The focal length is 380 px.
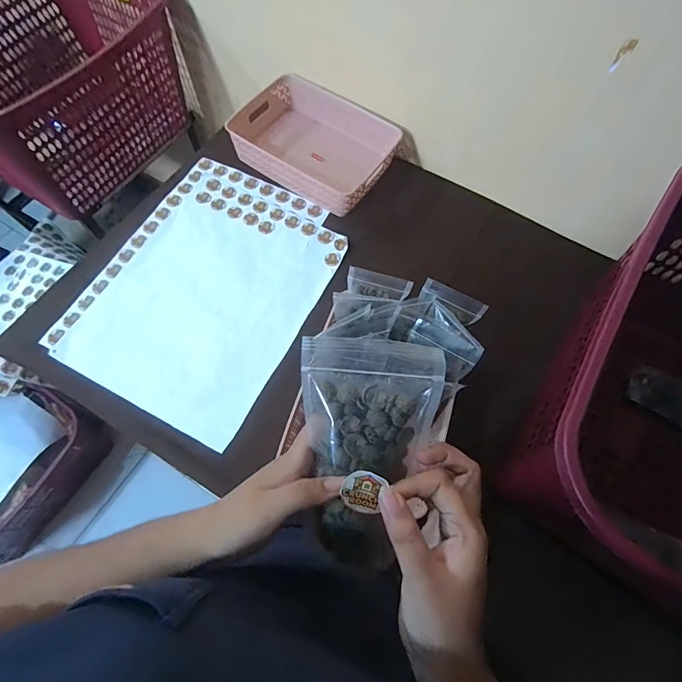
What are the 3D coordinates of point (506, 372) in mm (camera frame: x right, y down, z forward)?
(352, 66, 813)

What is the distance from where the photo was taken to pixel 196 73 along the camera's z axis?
1052 millimetres

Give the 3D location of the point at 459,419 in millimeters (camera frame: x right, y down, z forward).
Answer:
(259, 171, 834)

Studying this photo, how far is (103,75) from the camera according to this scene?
0.816 m

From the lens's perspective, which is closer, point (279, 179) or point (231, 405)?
point (231, 405)

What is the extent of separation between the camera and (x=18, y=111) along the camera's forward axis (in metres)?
0.718

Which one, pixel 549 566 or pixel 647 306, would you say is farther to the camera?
pixel 647 306

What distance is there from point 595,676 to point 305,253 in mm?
796

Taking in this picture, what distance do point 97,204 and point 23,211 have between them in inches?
39.35

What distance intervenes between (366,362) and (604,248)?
0.720m

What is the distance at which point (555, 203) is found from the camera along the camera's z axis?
2.659ft

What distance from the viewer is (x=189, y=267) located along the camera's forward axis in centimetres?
74.9

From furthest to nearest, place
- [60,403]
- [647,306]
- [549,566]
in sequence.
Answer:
[60,403] > [647,306] > [549,566]

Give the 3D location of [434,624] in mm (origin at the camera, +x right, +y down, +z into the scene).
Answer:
(54, 165, 223)

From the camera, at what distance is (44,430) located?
3.851ft

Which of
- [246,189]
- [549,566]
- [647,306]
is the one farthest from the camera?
[246,189]

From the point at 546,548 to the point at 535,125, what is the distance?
0.823m

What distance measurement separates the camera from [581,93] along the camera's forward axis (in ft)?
2.500

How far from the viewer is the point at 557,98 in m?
0.784

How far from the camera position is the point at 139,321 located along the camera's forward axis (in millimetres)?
710

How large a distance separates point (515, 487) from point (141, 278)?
2.664ft

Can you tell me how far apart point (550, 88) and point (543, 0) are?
15.6 cm

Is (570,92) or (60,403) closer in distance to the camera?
(570,92)
